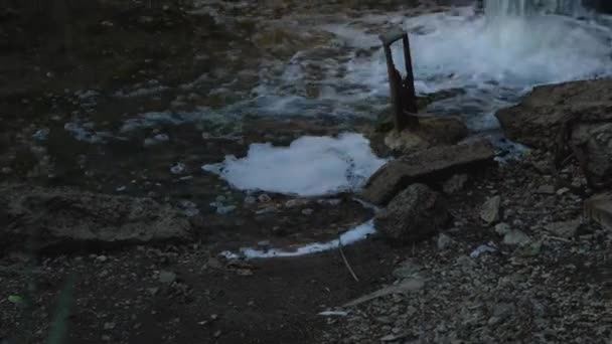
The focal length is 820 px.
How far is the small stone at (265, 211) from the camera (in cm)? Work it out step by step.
Opposite edges: (255, 213), (276, 208)
Physical size ≈ 14.3 cm
Size in pixels = sqrt((276 - 255)^2 + (213 - 208)^2) = 22 px
Distance = focal length * physical size / size in pixels = 820 * 14.3 / 22 = 533.0 cm
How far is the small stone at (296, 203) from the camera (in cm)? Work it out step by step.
Opposite edges: (284, 205), (309, 200)
Physical size ≈ 16.6 cm
Size in pixels = sqrt((309 - 284)^2 + (205 - 200)^2) = 25 px
Distance = focal length * physical size / size in pixels = 820 * 16.6 / 25 = 544.5 cm
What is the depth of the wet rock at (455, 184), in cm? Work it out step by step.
Opposite edges: (444, 192), (467, 174)
Physical size ≈ 18.3 cm
Size in pixels = sqrt((467 - 444)^2 + (192 - 174)^2) = 29 px
Distance = focal length * physical size / size in pixels = 820 * 18.3 / 29 = 517.4 cm
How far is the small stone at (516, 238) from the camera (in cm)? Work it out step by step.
Opposite edges: (503, 237), (530, 238)
Physical size ≈ 14.4 cm
Size in pixels = sqrt((530 - 503)^2 + (238 - 237)^2) = 27 px
Distance = focal length * physical size / size in pixels = 820 * 14.4 / 27 = 437.3 cm
